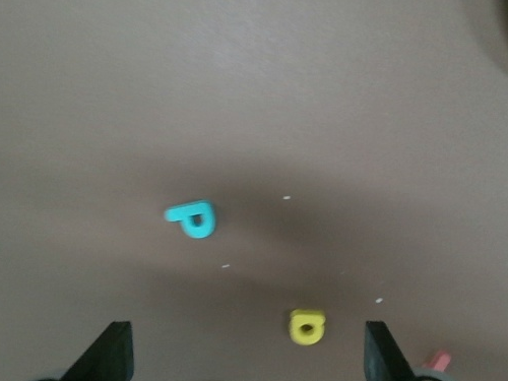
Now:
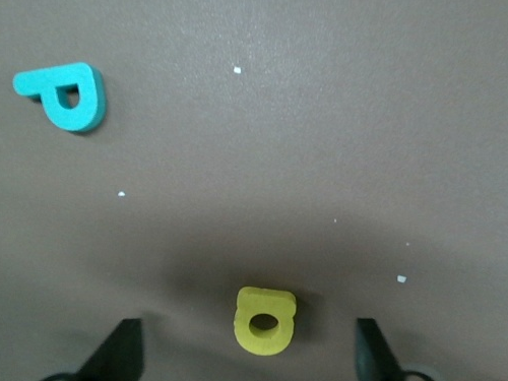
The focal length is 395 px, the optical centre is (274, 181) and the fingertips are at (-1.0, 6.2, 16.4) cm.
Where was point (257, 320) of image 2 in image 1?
[303, 327]
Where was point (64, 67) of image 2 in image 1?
[194, 205]
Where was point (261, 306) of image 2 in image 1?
[305, 320]
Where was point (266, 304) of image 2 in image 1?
[308, 319]
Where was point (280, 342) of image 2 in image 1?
[316, 337]
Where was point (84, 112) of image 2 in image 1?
[205, 229]
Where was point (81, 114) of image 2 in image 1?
[203, 230]
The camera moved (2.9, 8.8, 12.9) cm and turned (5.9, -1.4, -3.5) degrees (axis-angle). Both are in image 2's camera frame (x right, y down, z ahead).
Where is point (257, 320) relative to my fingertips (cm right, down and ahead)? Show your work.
Match in image 1: (303, 327)
Lens distortion: small
Without the rotation = (303, 327) rotated by (-5.9, 1.4, 3.5) degrees = (304, 377)
Disparity in y = 377 - 320 = 57 px
Pixels from centre = 377 - 181 = 196 px
Depth = (focal length * move down - pixels from centre * move ahead) / disparity = (395 * 8.8 - 196 * 12.9) / 57 = (3476 - 2528.4) / 57 = 947.6 / 57 = 16.6 cm
Right of the camera = (x - centre x) * depth / focal length = (257 - 274) * 16.6 / 395 = -0.7 cm
Down from the camera = (y - centre y) * depth / focal length = (320 - 181) * 16.6 / 395 = 5.8 cm
Offset = (right, down, depth) - fingertips = (-0.7, 5.8, 16.6) - (-1.0, 6.2, 16.4) = (0.3, -0.4, 0.2) cm
Would the fingertips close on that exact spot? yes
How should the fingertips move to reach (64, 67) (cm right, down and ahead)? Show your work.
Match in image 1: (194, 205)
Lens distortion: small
Without the rotation = (194, 205) rotated by (-5.9, 1.4, 3.5) degrees = (201, 241)
Disparity in y = 241 - 67 = 174 px
Pixels from centre = 241 - 181 = 60 px
Depth = (focal length * move down - pixels from centre * move ahead) / disparity = (395 * 8.8 - 60 * 12.9) / 174 = (3476 - 774) / 174 = 2702 / 174 = 15.5 cm
Right of the camera = (x - centre x) * depth / focal length = (64 - 274) * 15.5 / 395 = -8.2 cm
Down from the camera = (y - centre y) * depth / focal length = (67 - 181) * 15.5 / 395 = -4.5 cm
Offset = (right, down, depth) - fingertips = (-8.2, -4.5, 15.5) - (-1.0, 6.2, 16.4) = (-7.2, -10.7, -0.9) cm
Would the fingertips close on that exact spot? no
